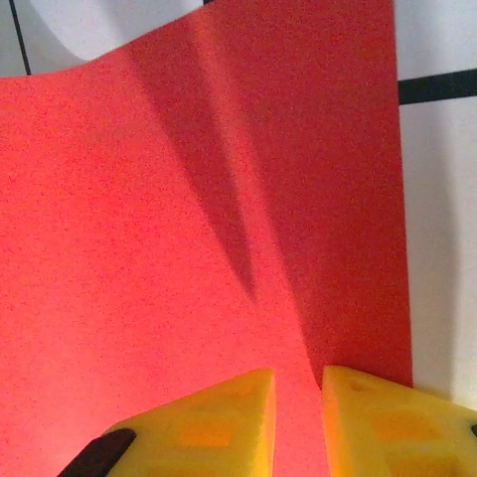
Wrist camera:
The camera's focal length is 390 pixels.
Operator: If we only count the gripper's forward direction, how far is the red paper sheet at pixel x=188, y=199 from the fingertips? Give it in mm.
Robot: 31 mm
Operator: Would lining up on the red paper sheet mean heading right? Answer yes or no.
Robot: no
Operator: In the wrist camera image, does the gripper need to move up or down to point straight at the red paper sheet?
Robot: up
